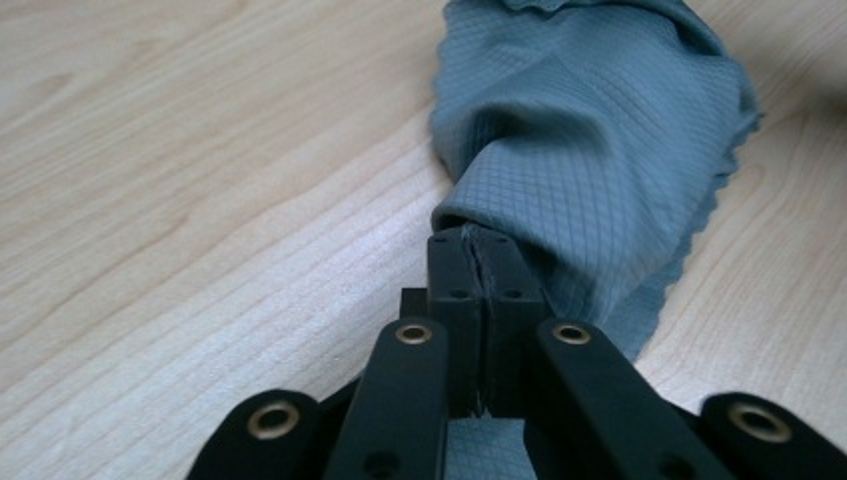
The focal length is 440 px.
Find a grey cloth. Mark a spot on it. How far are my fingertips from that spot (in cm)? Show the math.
Where the fingertips would meet: at (460, 269), depth ~ 11.4 cm
Grey cloth: at (596, 115), depth ~ 11.6 cm
Forward = object depth - fingertip depth = 11.6 - 11.4 = 0.2 cm
Right of the fingertips ~ 3.7 cm
Down from the fingertips ~ -4.1 cm
Total distance = sqrt(forward**2 + right**2 + down**2) = sqrt(0.2**2 + 3.7**2 + (-4.1)**2) = 5.5 cm
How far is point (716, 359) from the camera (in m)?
0.137
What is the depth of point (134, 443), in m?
0.114
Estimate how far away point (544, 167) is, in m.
0.113
